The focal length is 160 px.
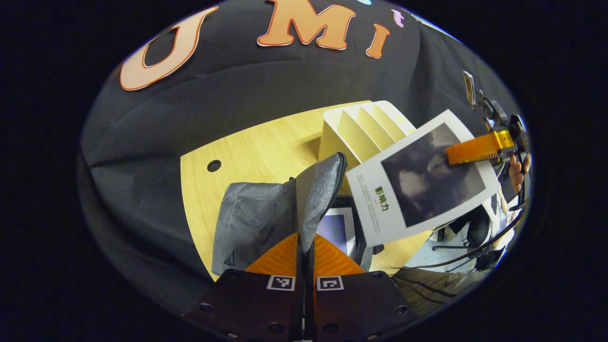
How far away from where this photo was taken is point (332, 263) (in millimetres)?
86

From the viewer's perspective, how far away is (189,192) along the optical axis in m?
0.40

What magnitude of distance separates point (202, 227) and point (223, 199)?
5.00 inches

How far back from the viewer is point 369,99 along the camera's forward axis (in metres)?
0.76

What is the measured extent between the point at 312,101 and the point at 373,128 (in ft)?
1.19

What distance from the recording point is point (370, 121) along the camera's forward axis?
41.6 cm

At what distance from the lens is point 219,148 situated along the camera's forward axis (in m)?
0.52

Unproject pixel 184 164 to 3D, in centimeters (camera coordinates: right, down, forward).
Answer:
(-46.6, -4.4, 46.2)

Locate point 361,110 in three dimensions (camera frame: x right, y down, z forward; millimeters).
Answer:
(189, -233, 430)

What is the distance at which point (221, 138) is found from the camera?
545 millimetres

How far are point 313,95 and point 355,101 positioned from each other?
0.989ft

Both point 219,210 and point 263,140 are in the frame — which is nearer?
point 219,210

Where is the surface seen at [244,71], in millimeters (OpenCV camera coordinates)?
(-182, -363, 343)

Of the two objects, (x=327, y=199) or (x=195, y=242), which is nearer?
(x=327, y=199)

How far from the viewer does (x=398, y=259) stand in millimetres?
320

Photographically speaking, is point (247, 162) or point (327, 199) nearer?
point (327, 199)

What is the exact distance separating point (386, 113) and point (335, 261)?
561mm

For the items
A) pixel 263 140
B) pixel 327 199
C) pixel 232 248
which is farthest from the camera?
pixel 263 140

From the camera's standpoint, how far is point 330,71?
502 mm

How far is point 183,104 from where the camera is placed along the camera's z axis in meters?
0.31

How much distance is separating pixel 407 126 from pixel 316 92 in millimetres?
419

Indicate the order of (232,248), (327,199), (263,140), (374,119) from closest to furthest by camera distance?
(327,199), (232,248), (374,119), (263,140)

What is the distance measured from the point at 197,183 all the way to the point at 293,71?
56.1 cm
